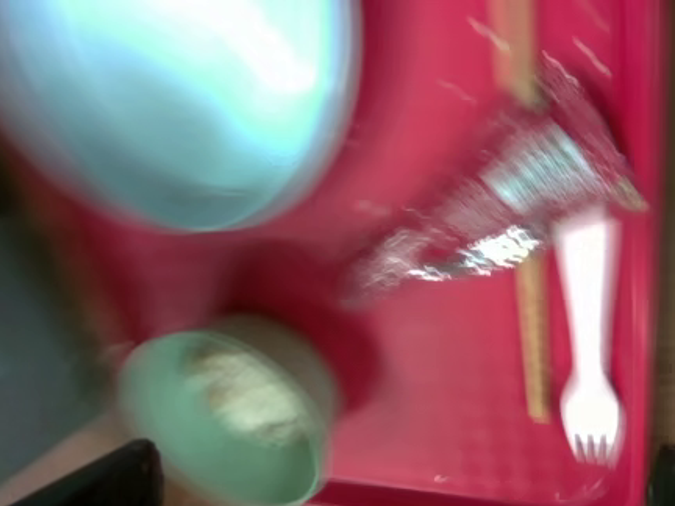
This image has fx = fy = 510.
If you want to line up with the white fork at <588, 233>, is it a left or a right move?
right
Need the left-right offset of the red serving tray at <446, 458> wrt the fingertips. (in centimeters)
2.4 centimeters right
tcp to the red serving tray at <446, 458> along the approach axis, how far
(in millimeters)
160 millimeters
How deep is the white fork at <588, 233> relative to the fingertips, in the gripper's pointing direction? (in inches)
5.2 inches
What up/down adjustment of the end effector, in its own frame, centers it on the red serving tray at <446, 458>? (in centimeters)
15.2 centimeters down
